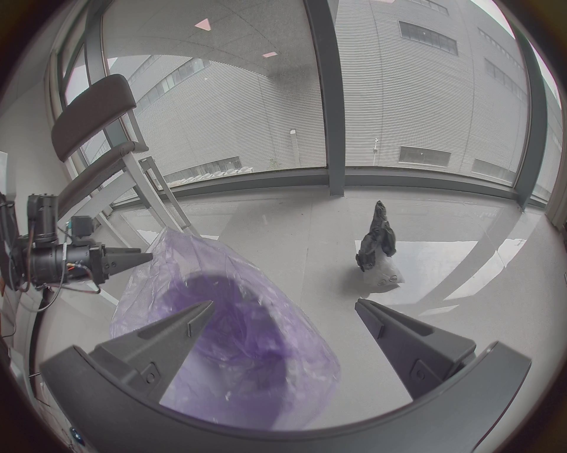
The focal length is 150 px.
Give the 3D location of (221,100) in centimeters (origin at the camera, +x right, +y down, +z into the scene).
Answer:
(-29.5, -61.6, 58.5)

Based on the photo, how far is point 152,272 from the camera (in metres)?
0.180

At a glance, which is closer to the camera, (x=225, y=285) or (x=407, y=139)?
(x=225, y=285)

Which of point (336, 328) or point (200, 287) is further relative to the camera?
point (336, 328)

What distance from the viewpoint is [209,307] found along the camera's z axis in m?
0.086

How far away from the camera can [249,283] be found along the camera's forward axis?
16.8 cm

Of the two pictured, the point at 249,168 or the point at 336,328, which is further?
the point at 249,168

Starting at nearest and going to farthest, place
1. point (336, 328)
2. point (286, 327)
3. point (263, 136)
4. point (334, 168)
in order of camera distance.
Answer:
1. point (286, 327)
2. point (336, 328)
3. point (334, 168)
4. point (263, 136)

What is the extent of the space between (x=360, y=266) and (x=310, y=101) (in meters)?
0.666

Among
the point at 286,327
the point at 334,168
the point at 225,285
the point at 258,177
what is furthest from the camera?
the point at 258,177

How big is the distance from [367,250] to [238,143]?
30.65 inches

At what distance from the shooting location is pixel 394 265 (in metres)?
0.320

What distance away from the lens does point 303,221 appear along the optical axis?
22.66 inches

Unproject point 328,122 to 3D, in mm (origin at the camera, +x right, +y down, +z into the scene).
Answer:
(165, -366, 463)

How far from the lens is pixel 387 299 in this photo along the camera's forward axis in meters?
0.317

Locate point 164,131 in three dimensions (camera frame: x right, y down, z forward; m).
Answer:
(-0.744, -0.613, 0.730)

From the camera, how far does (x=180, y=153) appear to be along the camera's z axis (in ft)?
2.737

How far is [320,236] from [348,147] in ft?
1.497

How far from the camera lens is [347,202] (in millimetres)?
600

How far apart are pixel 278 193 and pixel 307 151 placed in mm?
258

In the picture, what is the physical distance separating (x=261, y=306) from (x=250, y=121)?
79.0cm

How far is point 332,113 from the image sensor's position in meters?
0.436

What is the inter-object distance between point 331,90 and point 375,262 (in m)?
0.536
